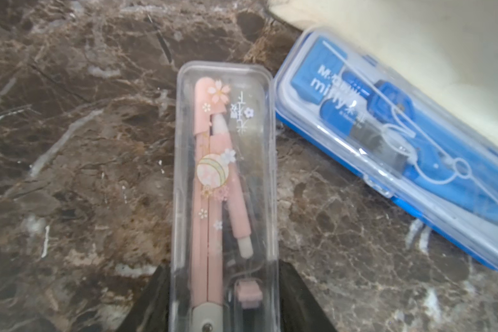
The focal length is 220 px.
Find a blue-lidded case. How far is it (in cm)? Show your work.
Pixel: (419, 156)
Edges: (386, 197), (448, 113)
Apparent size = sqrt((448 - 386)**2 + (197 - 113)**2) = 104 px
True size ~ 5.4 cm
Depth = focal length * true size / apparent size = 220 * 5.4 / 104 = 11.4 cm
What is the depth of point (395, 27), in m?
0.10
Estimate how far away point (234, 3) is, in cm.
12.1
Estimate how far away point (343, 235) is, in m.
0.11
